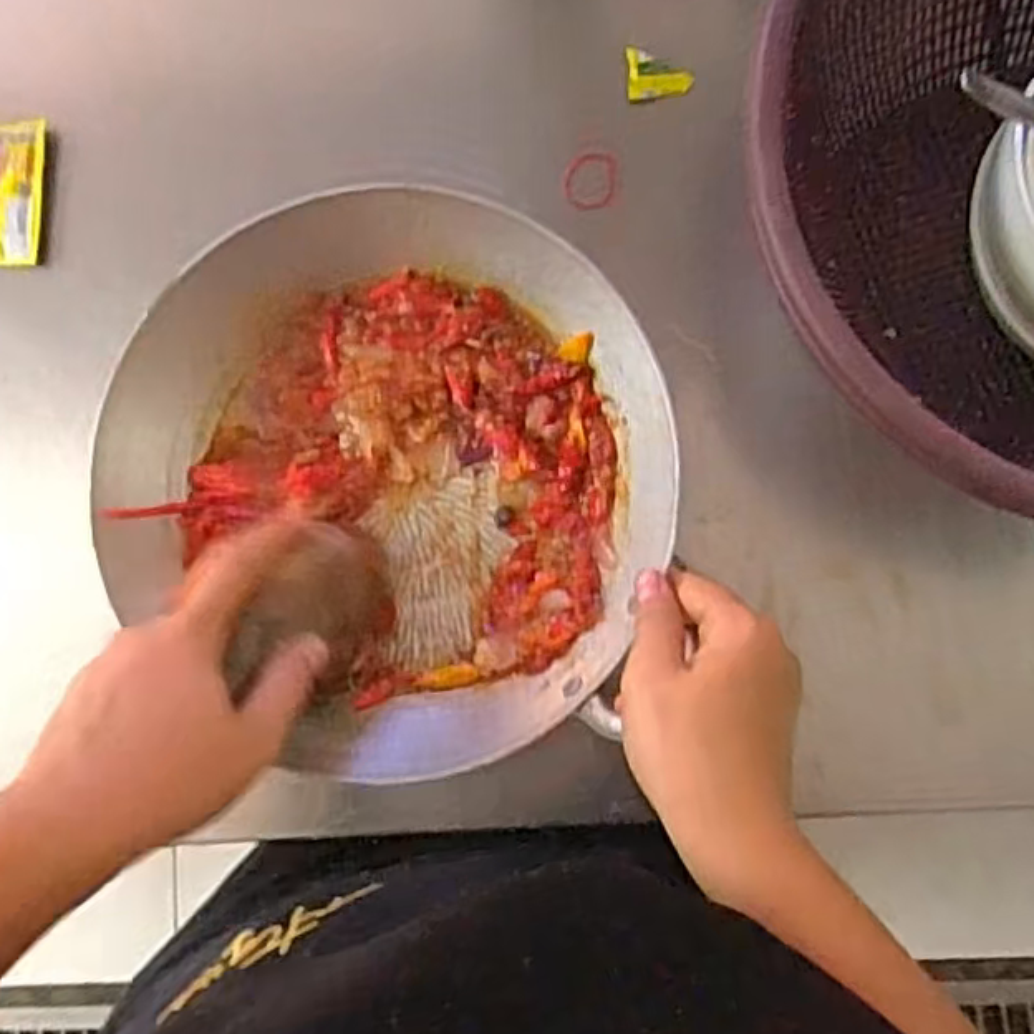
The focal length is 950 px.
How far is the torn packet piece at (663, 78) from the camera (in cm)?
50.3
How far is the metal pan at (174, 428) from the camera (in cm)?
47.7
